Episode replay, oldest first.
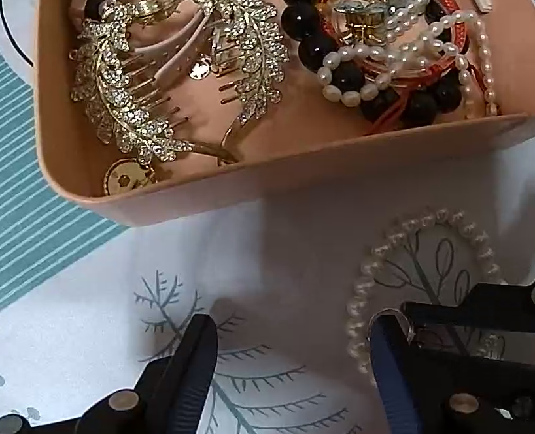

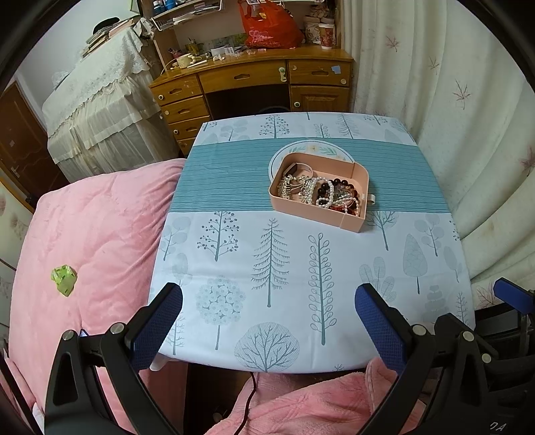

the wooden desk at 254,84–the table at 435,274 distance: 114.3 centimeters
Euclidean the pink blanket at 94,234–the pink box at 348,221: 87.5 centimeters
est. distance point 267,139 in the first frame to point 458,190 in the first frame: 8.0 centimeters
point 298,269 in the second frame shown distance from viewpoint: 33.6 centimeters
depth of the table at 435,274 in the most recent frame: 28.5 centimeters
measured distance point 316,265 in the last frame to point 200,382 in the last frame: 87.6 centimeters
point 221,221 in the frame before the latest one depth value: 13.6 centimeters
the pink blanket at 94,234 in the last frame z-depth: 61.0 centimeters
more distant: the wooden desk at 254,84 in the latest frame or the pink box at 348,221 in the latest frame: The wooden desk
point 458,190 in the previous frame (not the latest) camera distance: 15.1 centimeters
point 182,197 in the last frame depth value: 45.1 centimeters
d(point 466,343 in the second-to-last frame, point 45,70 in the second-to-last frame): 17.4 centimeters
